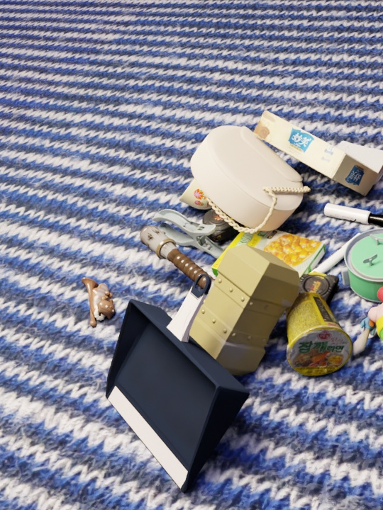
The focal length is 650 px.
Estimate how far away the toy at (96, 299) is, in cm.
118.3
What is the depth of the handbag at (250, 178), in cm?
121.1
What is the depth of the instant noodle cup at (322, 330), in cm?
100.9
